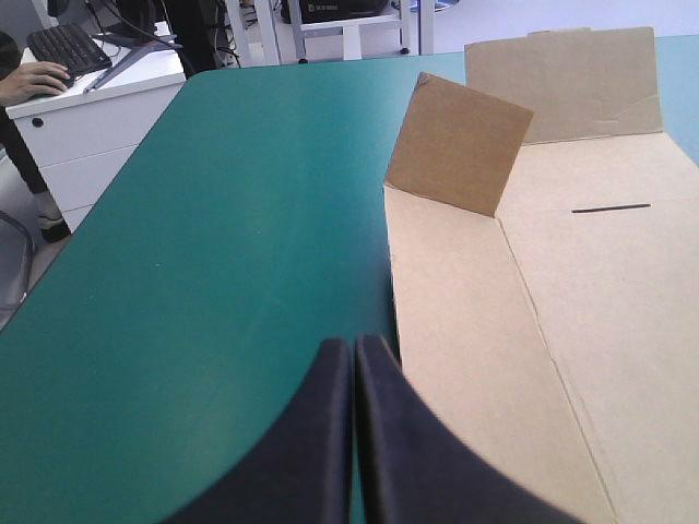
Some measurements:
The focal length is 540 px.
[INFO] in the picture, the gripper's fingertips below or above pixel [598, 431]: above
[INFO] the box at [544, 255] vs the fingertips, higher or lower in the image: higher
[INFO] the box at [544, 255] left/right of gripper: right
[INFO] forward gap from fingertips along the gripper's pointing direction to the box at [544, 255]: 24.6 cm
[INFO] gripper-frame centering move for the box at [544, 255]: right 14.0 cm; down 7.7 cm
